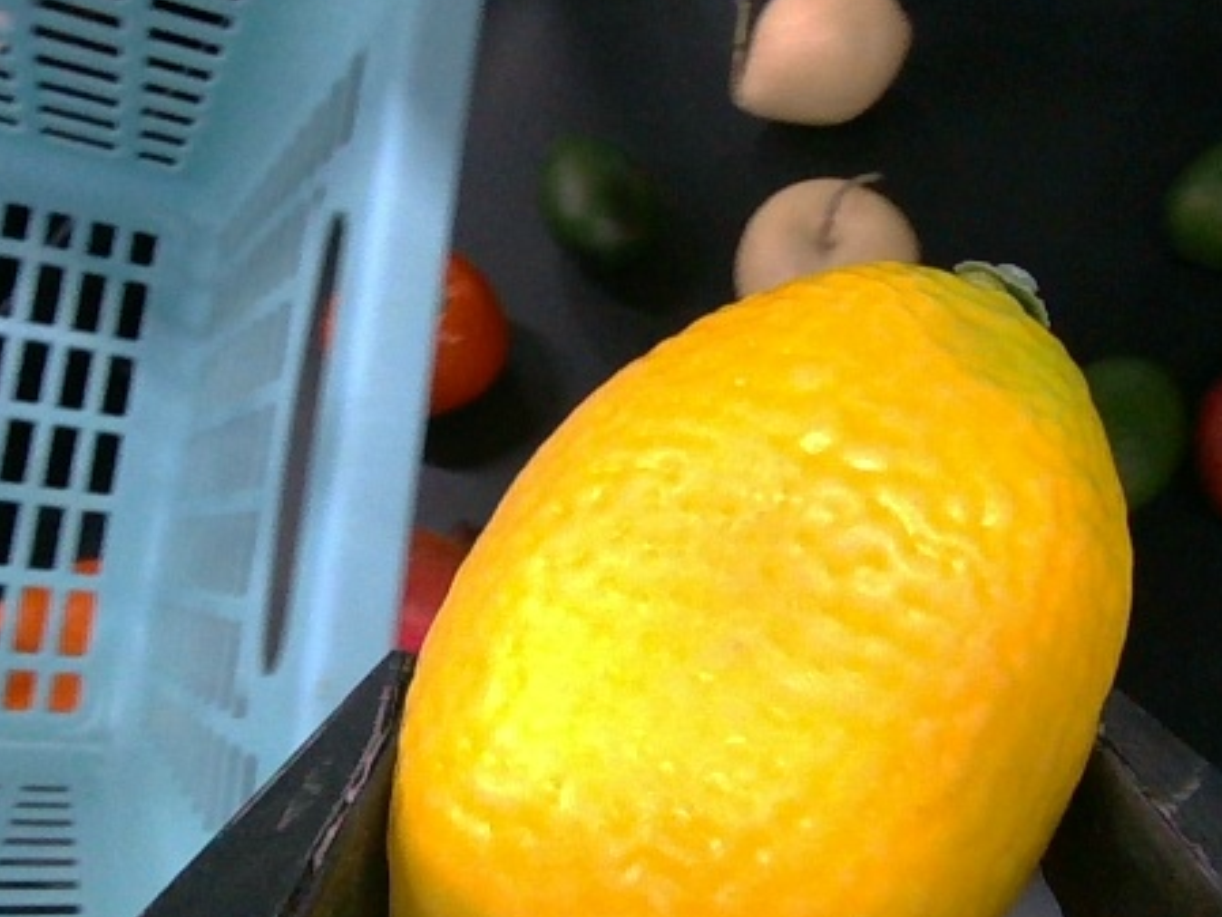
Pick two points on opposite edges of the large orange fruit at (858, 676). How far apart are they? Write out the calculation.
True span ≈ 5.1 cm
Opposite edges: (415, 676), (1111, 676)
Apparent span = 1111 - 415 = 696 px
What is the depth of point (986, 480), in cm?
7.3
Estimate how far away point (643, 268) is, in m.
0.582
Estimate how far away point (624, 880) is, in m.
0.067
